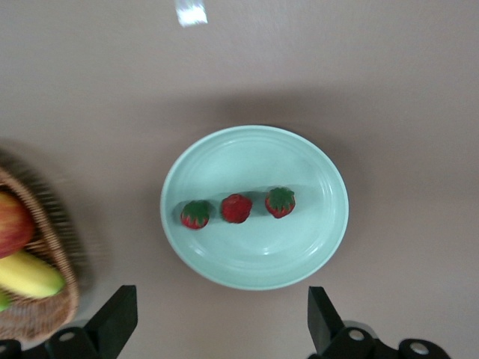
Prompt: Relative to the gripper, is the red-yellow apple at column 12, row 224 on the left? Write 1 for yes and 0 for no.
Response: 1

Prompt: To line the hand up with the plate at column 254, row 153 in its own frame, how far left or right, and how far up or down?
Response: 2.3 cm to the right / 8.0 cm up

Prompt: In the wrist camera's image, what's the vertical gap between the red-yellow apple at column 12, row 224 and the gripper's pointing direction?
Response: 0.7 cm up

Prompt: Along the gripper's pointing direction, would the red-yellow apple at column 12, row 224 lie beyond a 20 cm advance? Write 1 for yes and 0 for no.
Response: 0

